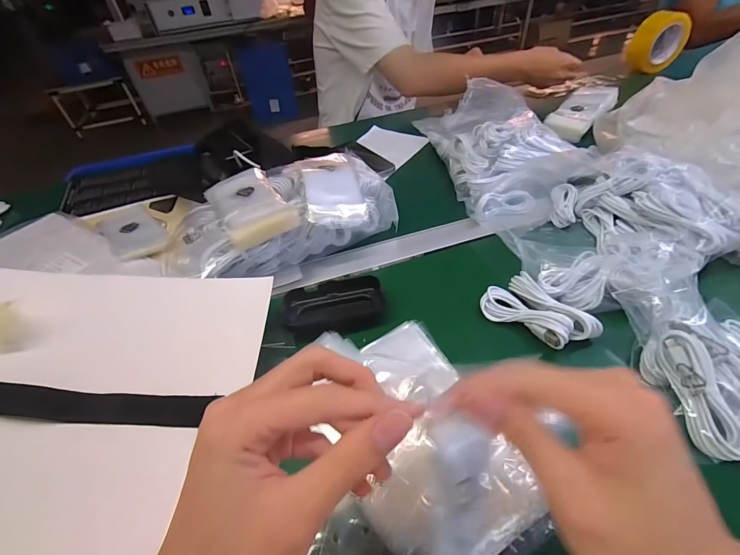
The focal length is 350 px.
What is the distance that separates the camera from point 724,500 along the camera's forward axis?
0.248 meters

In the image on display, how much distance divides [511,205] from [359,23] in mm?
534

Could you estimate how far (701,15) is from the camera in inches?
40.83

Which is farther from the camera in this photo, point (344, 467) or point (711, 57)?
point (711, 57)

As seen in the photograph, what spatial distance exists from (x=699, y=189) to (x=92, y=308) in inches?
26.51

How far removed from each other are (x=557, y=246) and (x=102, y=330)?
0.533m

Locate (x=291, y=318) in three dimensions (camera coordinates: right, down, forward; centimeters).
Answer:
(-8.6, 4.5, 38.2)

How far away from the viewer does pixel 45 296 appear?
0.320 metres

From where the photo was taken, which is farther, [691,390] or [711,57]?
[711,57]

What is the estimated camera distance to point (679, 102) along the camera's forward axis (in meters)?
0.497

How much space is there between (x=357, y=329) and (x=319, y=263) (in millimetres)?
133

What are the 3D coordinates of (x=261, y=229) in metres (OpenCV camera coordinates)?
(-0.113, -0.050, 0.359)

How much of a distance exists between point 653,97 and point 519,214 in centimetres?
29.1

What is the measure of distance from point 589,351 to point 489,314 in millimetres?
99

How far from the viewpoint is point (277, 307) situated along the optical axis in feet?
1.215

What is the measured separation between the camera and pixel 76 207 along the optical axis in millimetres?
590

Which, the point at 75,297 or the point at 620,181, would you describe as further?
the point at 620,181

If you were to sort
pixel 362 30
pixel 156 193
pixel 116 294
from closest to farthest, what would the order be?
pixel 116 294, pixel 156 193, pixel 362 30

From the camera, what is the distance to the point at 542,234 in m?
0.453

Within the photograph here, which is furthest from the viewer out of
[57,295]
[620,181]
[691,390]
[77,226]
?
[77,226]

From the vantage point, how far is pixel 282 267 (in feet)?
1.438

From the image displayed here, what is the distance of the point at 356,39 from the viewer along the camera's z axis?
2.439ft
